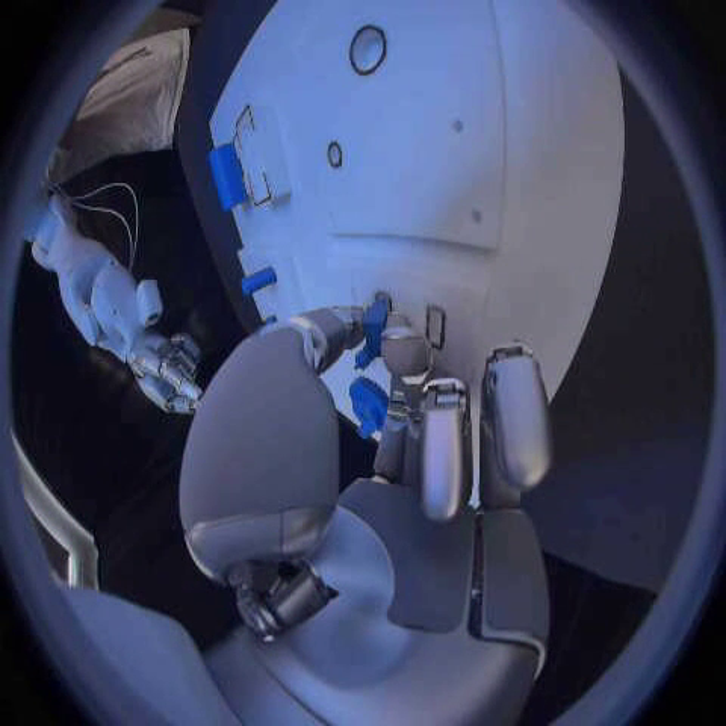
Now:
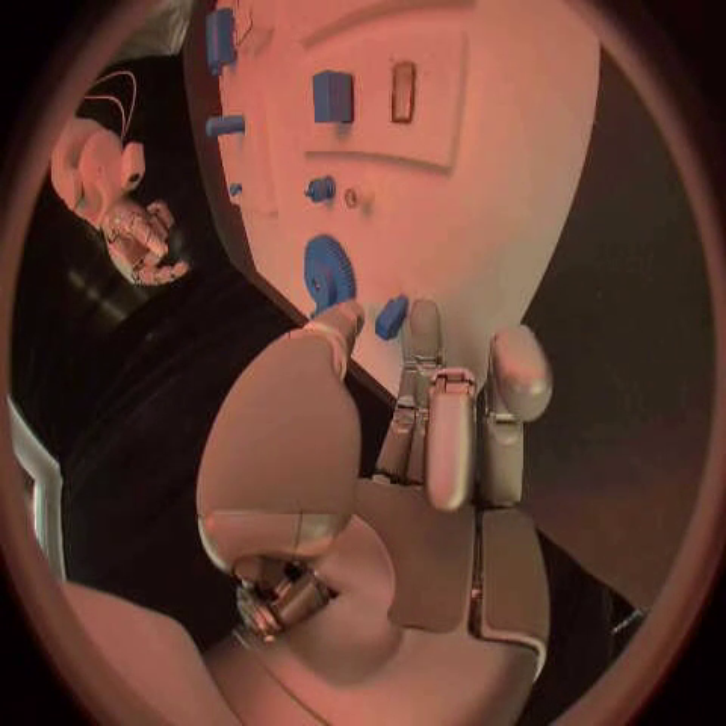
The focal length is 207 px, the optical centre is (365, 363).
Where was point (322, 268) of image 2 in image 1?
[369, 407]
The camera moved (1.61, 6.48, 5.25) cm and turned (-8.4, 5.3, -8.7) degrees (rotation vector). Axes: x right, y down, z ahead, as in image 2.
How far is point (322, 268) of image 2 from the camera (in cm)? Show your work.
Same point in image 1: (369, 407)
Lens distortion: too large to triangulate
Depth: about 15.7 cm
